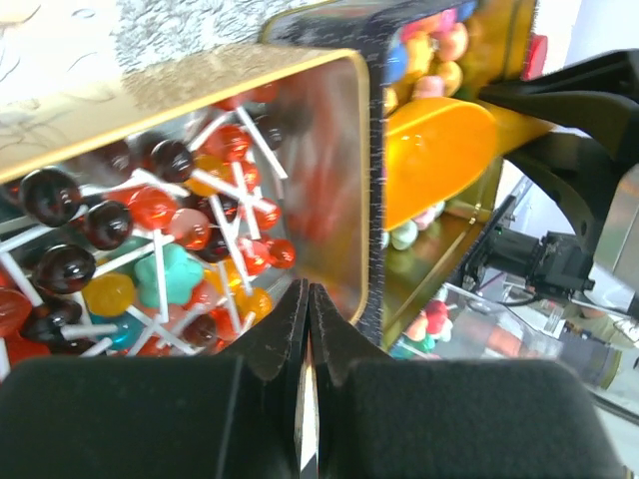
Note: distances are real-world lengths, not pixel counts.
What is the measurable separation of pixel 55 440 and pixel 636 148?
20.9cm

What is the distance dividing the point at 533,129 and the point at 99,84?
0.748ft

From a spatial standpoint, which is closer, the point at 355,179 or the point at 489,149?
the point at 355,179

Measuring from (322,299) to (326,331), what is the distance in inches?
1.11

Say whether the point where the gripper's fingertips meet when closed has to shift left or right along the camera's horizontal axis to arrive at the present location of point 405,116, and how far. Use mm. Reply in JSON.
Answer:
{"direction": "right", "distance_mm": 50}

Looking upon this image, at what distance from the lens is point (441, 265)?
0.912 feet

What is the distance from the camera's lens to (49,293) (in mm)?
111

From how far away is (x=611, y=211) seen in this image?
0.440 feet

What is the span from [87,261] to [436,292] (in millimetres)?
215

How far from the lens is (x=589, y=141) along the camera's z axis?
0.23 meters

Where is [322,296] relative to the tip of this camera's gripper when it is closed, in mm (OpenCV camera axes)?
(5, -1, -25)

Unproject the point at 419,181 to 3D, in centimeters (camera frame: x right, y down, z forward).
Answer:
(6.3, -3.6, 22.9)

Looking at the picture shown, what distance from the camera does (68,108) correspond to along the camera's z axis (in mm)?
102

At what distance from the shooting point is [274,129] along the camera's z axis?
0.520ft

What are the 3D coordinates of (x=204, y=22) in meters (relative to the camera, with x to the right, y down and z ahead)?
(-0.036, -0.073, 0.129)

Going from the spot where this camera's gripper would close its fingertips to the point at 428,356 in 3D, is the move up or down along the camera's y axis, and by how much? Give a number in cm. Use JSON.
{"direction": "down", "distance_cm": 6.0}

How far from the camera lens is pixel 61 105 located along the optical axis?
102mm

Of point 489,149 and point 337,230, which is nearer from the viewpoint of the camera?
point 337,230

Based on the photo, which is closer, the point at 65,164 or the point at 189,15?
the point at 65,164

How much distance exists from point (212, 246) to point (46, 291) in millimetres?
54

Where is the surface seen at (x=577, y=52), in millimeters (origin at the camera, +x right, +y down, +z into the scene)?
(416, -298, 605)

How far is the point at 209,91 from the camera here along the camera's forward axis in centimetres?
9.2

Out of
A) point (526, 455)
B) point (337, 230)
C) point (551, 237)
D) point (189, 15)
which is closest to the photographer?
point (526, 455)

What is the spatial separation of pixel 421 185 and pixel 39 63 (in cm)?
18.8

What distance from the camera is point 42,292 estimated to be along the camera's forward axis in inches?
4.33

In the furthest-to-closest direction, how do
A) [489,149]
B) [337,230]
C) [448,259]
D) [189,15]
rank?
1. [448,259]
2. [489,149]
3. [337,230]
4. [189,15]

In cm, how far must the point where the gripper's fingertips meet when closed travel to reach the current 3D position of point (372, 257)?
3.5
